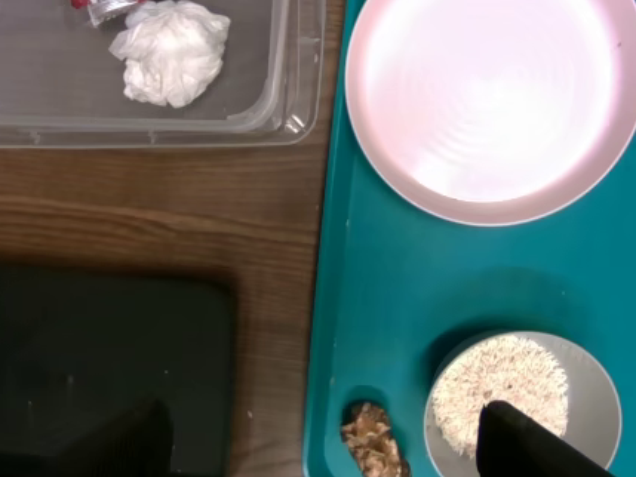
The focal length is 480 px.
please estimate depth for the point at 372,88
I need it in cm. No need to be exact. 32
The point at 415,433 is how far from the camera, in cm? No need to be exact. 35
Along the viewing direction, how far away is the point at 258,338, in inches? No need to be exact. 14
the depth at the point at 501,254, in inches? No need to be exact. 13
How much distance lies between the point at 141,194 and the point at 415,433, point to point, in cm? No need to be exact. 26
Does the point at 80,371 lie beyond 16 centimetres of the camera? yes
